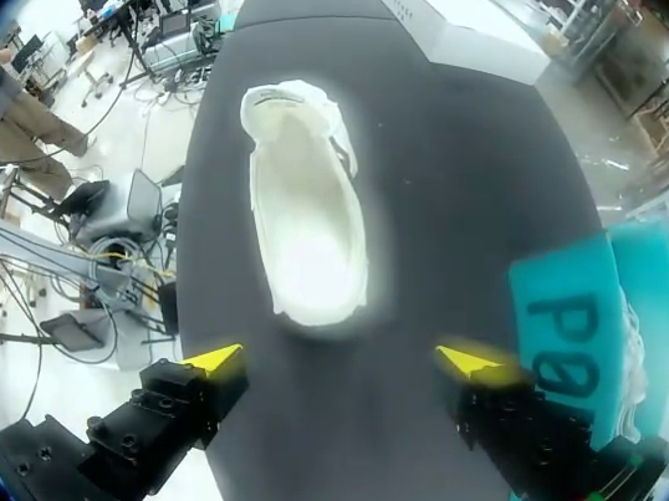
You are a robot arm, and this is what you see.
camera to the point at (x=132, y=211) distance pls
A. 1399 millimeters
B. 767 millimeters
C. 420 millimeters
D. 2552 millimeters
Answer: B.
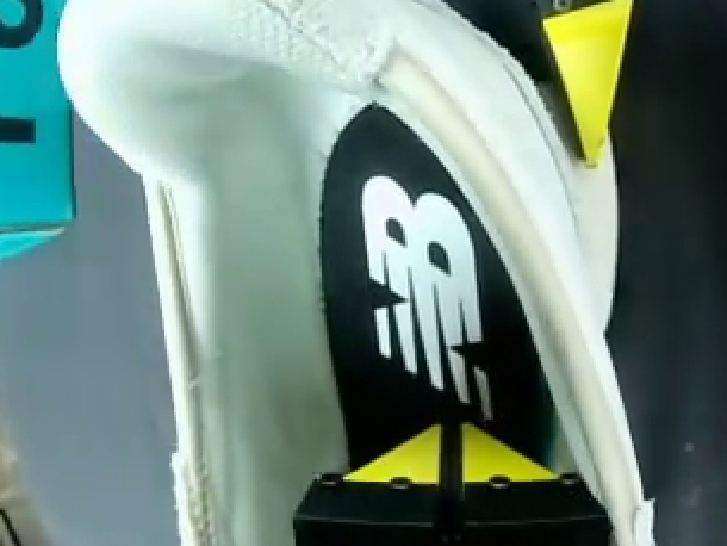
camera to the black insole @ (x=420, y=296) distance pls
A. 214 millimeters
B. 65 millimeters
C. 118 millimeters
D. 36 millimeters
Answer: C.
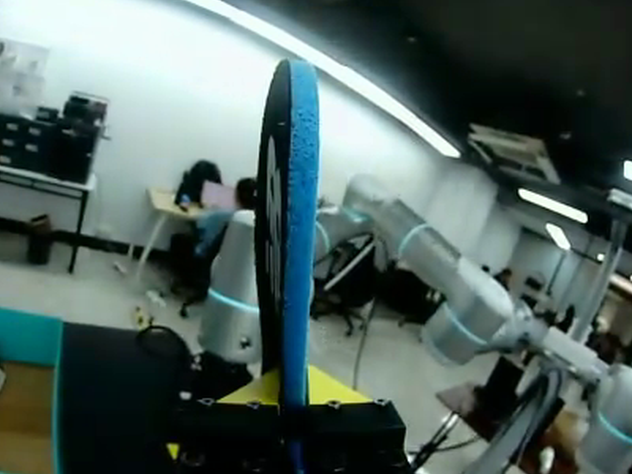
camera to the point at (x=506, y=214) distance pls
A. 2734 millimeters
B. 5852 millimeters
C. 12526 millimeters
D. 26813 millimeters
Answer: B.
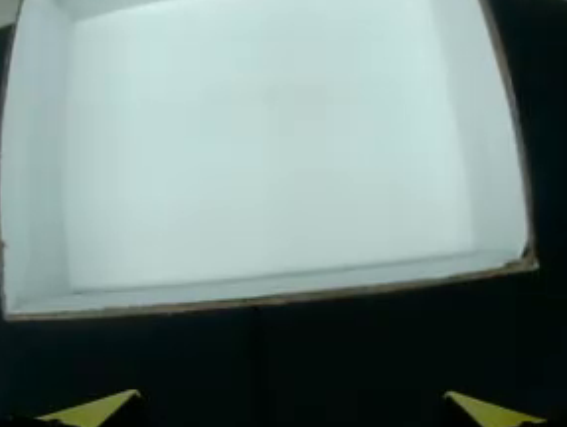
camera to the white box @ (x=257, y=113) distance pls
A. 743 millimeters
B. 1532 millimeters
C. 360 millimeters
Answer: C.
